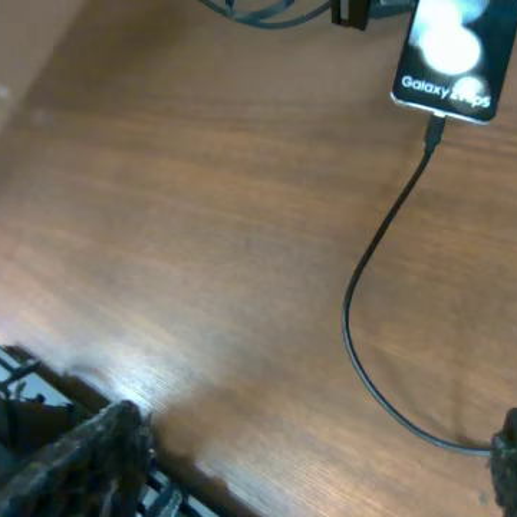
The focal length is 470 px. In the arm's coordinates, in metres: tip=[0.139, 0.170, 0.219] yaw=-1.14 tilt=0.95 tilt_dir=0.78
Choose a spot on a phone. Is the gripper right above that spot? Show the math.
Phone: pixel (458, 45)
Where the gripper would land: (491, 462)
Error right in the image ≈ 0.027 m, after correcting for the viewing angle (in raw pixels, the point is left of the landing spot)
Error up in the image ≈ 0.246 m
Image right, in the arm's axes = (cos(yaw), sin(yaw)) = (cos(-1.14), sin(-1.14)) = (0.418, -0.909)
Image up, in the arm's axes = (-sin(yaw), cos(yaw)) = (0.909, 0.418)
Move = error right × image right + error up × image up = 0.027 × (0.418, -0.909) + 0.246 × (0.909, 0.418) = (0.235, 0.078) m
New position = tip + move = (0.139, 0.170) + (0.235, 0.078) = (0.374, 0.248) m
Distance to move = √(0.235² + 0.078²) = 0.248 m
Lined up (within 0.02 m)? 0.248 ≥ 0.02, so no
